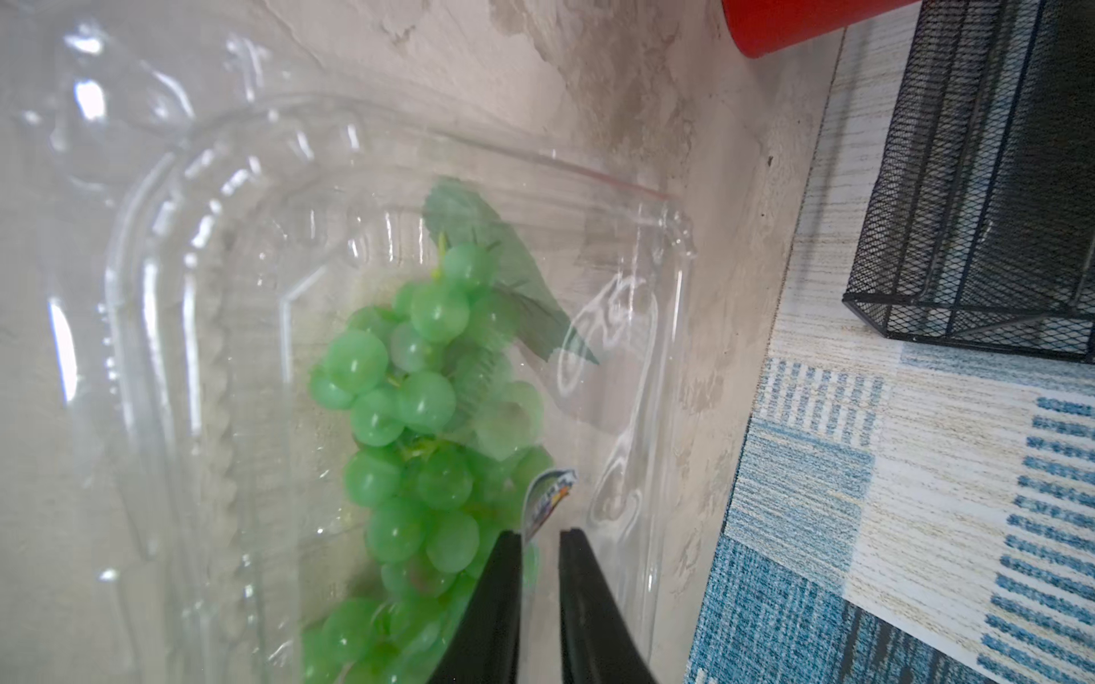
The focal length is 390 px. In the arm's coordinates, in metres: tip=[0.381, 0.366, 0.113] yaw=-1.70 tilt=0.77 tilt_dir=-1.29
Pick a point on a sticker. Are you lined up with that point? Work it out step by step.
Sticker: pixel (548, 497)
Going straight down, the gripper lands at: (423, 456)
Error right in the picture ~ 0.011 m
Error up in the picture ~ 0.006 m, after correcting for the viewing angle (in raw pixels, the point is below the landing spot)
Picture right, in the arm's axes = (cos(yaw), sin(yaw)) = (cos(-1.70), sin(-1.70)) = (-0.129, -0.992)
Picture up, in the arm's axes = (-sin(yaw), cos(yaw)) = (0.992, -0.129)
Move = error right * picture right + error up * picture up = 0.011 * (-0.129, -0.992) + 0.006 * (0.992, -0.129) = (0.005, -0.012) m
New position = tip + move = (0.381, 0.366) + (0.005, -0.012) = (0.386, 0.354) m
Length of the move = sqrt(0.005**2 + (-0.012)**2) = 0.013 m
Lined up (within 0.02 m)? 0.013 < 0.02, so yes
